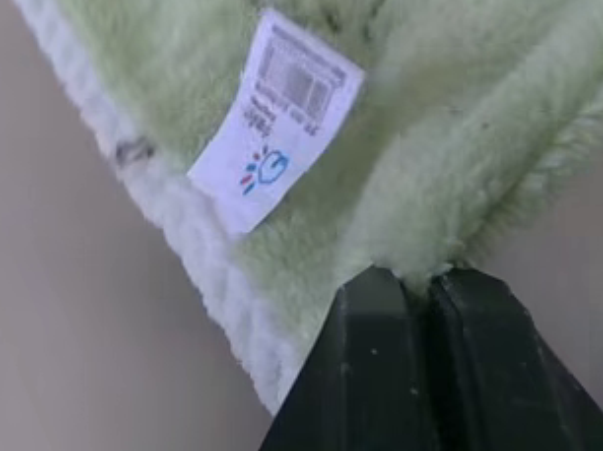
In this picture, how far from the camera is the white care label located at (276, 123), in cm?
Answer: 12.3 cm
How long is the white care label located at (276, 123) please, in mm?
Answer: 35 mm
